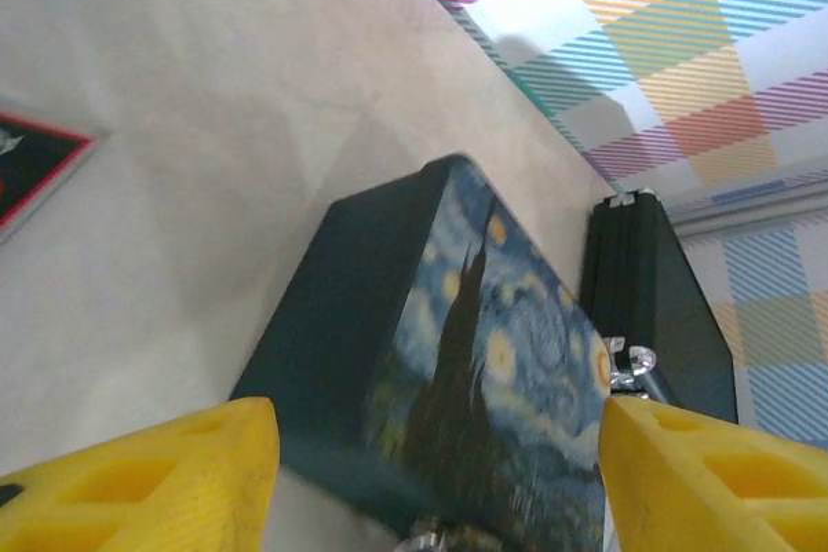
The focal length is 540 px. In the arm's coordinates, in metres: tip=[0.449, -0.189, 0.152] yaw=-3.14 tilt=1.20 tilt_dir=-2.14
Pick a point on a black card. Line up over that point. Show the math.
Black card: at (28, 167)
Where the gripper would land: (86, 452)
Error right in the picture ≈ -0.041 m
Error up in the picture ≈ 0.076 m
Picture right, in the arm's axes = (cos(yaw), sin(yaw)) = (cos(-3.14), sin(-3.14)) = (-1.000, -0.002)
Picture up, in the arm's axes = (-sin(yaw), cos(yaw)) = (0.002, -1.000)
Move = error right × picture right + error up × picture up = -0.041 × (-1.000, -0.002) + 0.076 × (0.002, -1.000) = (0.041, -0.076) m
Target = tip + move = (0.449, -0.189) + (0.041, -0.076) = (0.490, -0.265) m
Distance to move = √(0.041² + (-0.076)²) = 0.086 m
Lined up before the move (within 0.02 m)? 0.086 ≥ 0.02, so no
